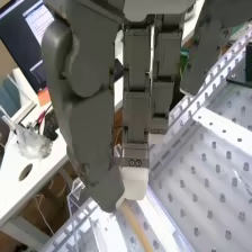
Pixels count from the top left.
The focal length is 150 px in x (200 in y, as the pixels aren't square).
hey which is further back, the spot at pixel x=37, y=91 or the spot at pixel x=44, y=241
the spot at pixel x=37, y=91
Is the spot at pixel x=23, y=182 nearer to the camera than the spot at pixel x=10, y=91, or the other way round?
the spot at pixel x=23, y=182
Say whether the spot at pixel x=55, y=155 is located less than 40 cm from the camera that shot this.
no
If I drew a straight line from the spot at pixel x=64, y=192 to the spot at pixel x=55, y=155, how long would it be, in cm?
98.7 cm
From this vantage point, how far off is the spot at pixel x=23, y=222, in cm?
60.4 cm
Please report the distance between the lens and the spot at pixel x=64, y=192. Give it in cm.
141.0 cm
